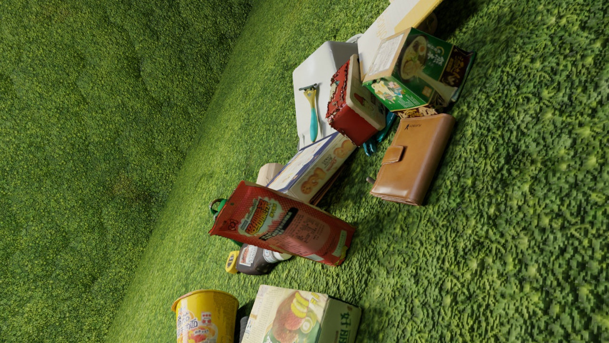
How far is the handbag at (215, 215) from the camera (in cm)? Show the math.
Edges: (221, 198), (239, 246)
Physical size ≈ 12.8 cm
Size in the image = √((239 - 221)² + (246 - 198)²) = 51 px
Focal length ≈ 440 px
Distance = focal length × physical size / size in the image = 440 × 12.8 / 51 = 110.4 cm
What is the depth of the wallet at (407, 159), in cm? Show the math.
Edges: (439, 113), (402, 203)
Physical size ≈ 14.0 cm
Size in the image = √((439 - 402)² + (203 - 113)²) = 97 px
Distance = focal length × physical size / size in the image = 440 × 14.0 / 97 = 63.5 cm
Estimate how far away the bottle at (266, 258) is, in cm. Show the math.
Edges: (241, 247), (289, 259)
Physical size ≈ 10.4 cm
Size in the image = √((289 - 241)² + (259 - 247)²) = 49 px
Distance = focal length × physical size / size in the image = 440 × 10.4 / 49 = 93.4 cm
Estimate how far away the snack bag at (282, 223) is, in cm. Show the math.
Edges: (222, 207), (351, 240)
Physical size ≈ 20.5 cm
Size in the image = √((351 - 222)² + (240 - 207)²) = 133 px
Distance = focal length × physical size / size in the image = 440 × 20.5 / 133 = 67.8 cm
